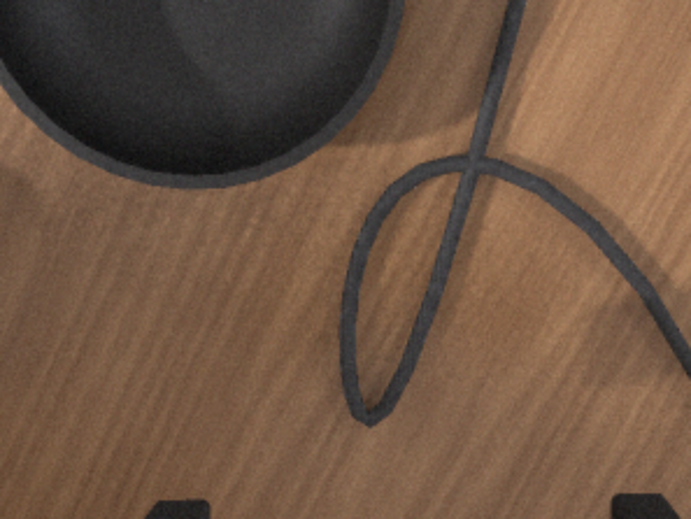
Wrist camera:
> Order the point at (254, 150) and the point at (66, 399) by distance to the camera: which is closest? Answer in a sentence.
The point at (254, 150) sits closer.
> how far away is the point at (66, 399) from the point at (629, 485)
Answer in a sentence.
I get 15.0 centimeters.
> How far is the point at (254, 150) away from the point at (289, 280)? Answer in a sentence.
It comes to 3.7 centimeters.
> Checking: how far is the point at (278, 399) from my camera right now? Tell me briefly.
Close to 18.0 centimeters.
